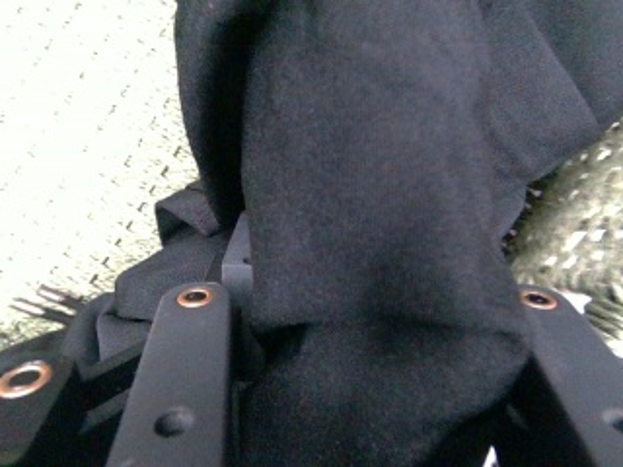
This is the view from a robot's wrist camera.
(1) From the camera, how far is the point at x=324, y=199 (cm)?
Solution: Around 7.0 cm
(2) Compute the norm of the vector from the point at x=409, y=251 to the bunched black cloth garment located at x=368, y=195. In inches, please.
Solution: Around 0.4 in
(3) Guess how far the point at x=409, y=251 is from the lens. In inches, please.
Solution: Around 2.5 in
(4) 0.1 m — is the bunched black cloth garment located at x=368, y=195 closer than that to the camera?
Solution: Yes
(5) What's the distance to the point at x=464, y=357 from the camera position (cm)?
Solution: Around 6.1 cm
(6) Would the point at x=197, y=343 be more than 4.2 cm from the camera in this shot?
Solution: Yes
